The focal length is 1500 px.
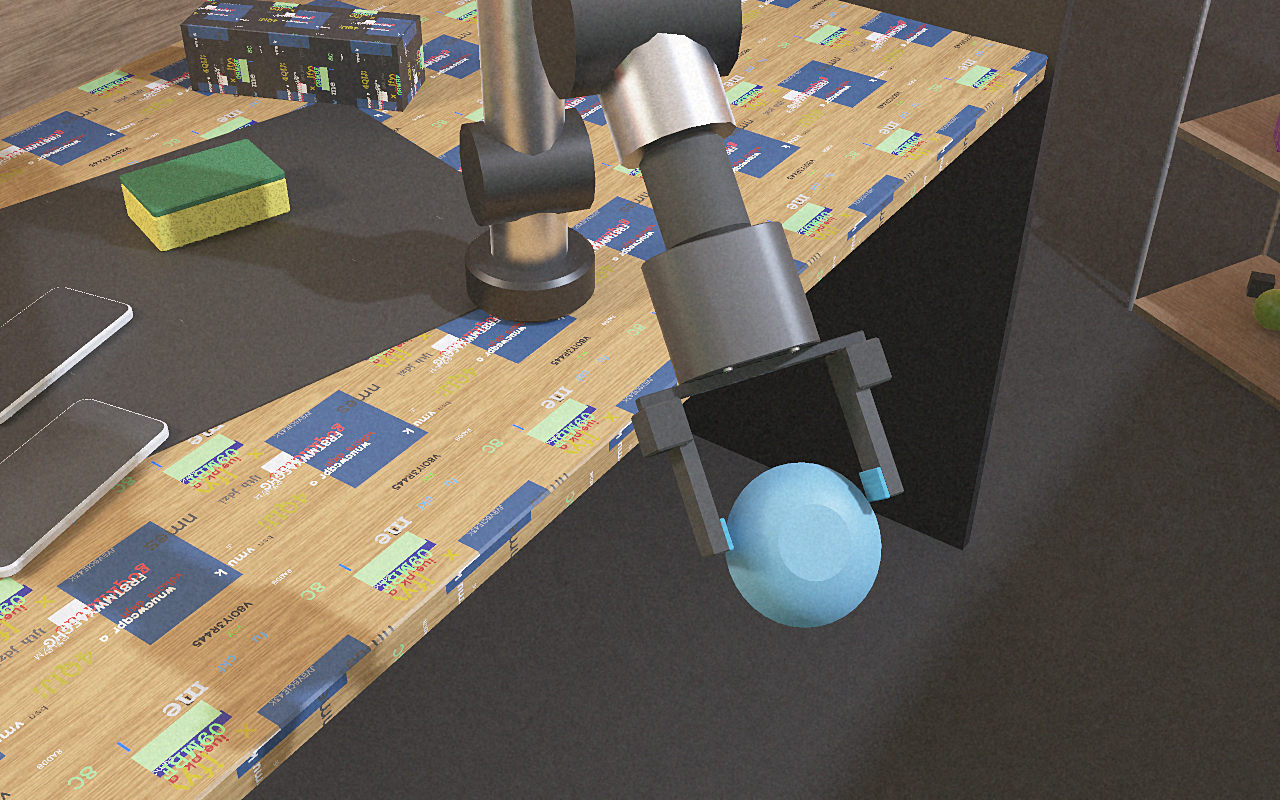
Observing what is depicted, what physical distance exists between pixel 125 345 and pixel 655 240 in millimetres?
419

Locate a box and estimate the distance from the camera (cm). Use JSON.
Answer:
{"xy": [305, 53], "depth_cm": 138.5}

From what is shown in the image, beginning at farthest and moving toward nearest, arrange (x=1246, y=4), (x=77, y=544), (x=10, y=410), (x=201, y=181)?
(x=1246, y=4)
(x=201, y=181)
(x=10, y=410)
(x=77, y=544)

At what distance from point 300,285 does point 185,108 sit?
0.345 metres

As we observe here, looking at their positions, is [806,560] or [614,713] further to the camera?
[614,713]

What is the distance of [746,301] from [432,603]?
321 millimetres

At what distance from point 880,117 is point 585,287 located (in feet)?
1.388

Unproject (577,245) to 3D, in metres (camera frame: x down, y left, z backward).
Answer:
(-0.118, 0.048, -1.146)

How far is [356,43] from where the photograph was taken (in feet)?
4.490

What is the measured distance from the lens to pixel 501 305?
111.4cm

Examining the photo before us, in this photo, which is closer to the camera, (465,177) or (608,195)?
(465,177)

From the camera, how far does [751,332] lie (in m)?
0.687

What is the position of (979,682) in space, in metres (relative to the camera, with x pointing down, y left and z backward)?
(0.329, -0.395, -1.745)

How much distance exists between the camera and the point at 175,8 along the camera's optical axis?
1.638 meters

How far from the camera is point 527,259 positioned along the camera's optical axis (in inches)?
43.70

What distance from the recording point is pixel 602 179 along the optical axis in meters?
1.304

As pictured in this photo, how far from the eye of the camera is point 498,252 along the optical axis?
1118 mm

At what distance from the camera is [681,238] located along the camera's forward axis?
0.697 metres
